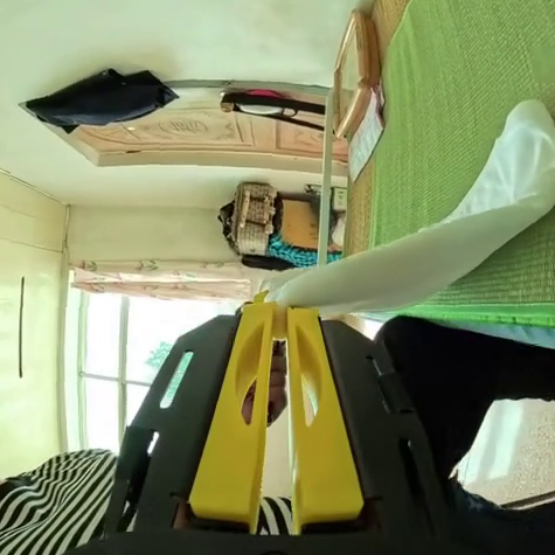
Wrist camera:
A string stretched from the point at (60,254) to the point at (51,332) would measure 0.83 meters.
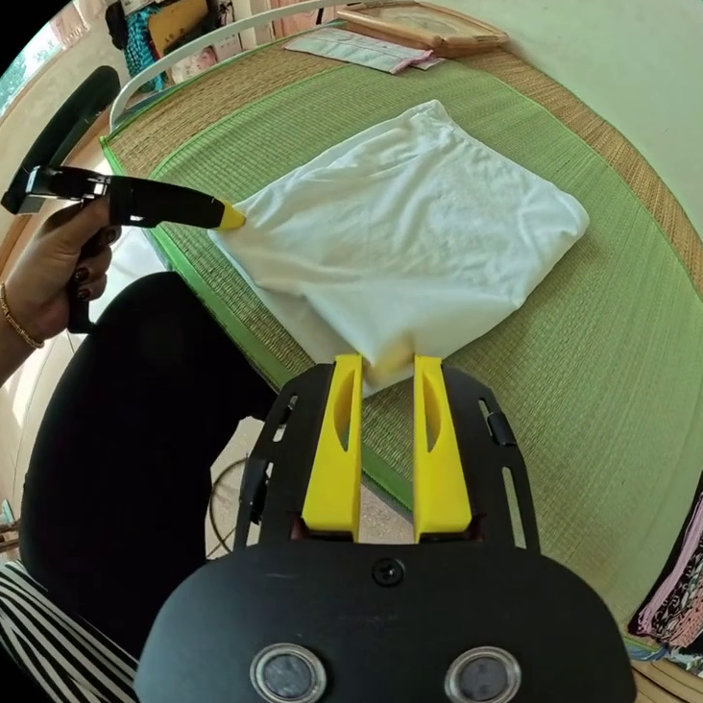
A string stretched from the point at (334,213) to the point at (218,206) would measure 0.11 meters.
